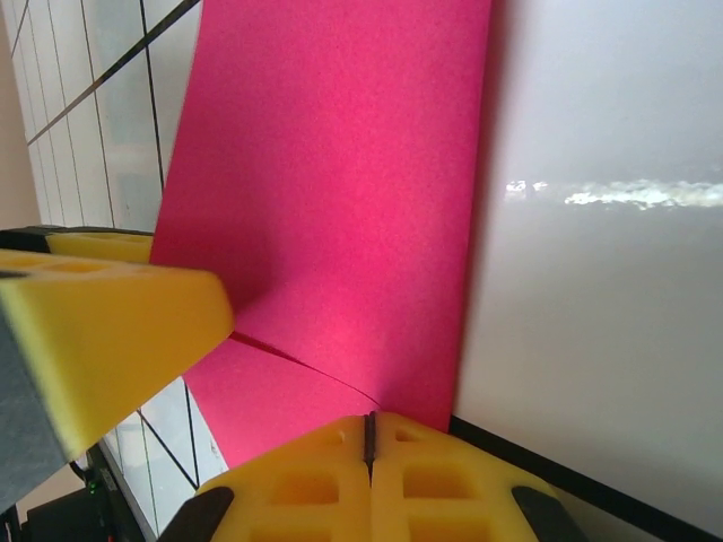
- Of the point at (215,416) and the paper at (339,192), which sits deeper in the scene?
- The point at (215,416)
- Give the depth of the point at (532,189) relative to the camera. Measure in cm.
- 6.3 cm
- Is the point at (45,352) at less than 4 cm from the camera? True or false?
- False
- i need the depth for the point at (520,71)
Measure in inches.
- 2.4 in
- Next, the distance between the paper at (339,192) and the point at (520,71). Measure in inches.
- 1.6 in
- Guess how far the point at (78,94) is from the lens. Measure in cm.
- 27.9 cm
